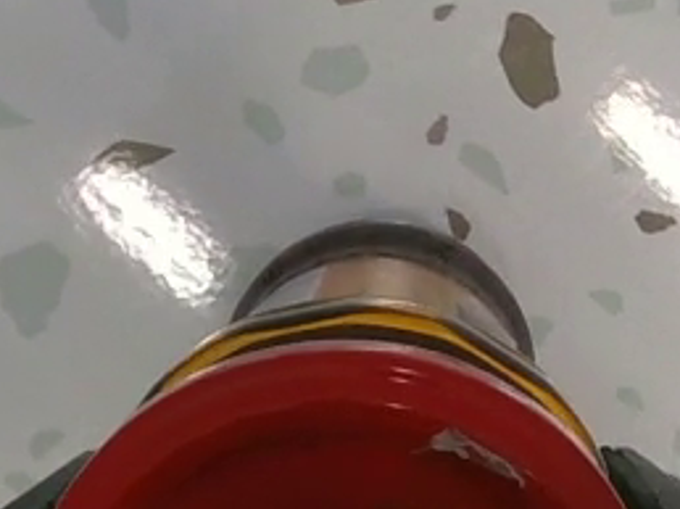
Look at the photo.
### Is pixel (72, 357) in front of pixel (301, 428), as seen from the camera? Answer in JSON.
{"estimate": false}

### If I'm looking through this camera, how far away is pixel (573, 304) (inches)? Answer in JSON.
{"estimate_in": 9.3}

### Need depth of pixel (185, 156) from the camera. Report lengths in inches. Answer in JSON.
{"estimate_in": 9.4}

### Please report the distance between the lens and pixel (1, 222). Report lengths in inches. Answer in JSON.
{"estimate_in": 9.7}

